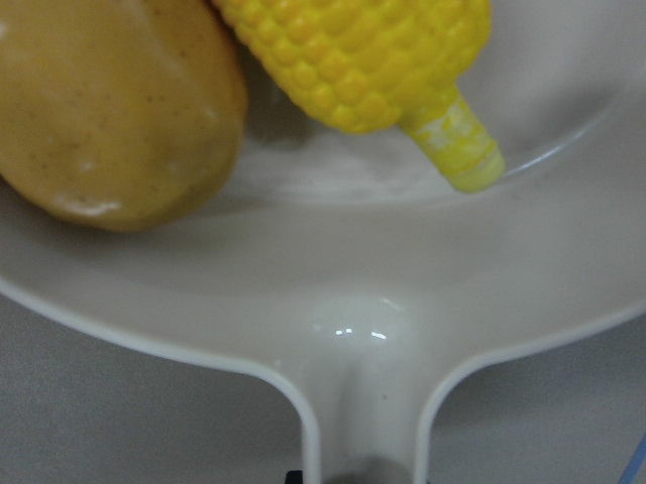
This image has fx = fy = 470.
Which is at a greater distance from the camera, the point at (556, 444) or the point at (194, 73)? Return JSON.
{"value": "point at (556, 444)"}
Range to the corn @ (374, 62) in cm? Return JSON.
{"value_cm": 11}
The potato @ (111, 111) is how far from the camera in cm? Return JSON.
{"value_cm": 11}
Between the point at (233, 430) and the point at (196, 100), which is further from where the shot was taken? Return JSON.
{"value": "point at (233, 430)"}
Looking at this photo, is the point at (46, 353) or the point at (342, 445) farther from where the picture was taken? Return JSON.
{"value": "point at (46, 353)"}
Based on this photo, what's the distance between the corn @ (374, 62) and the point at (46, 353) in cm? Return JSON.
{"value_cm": 17}
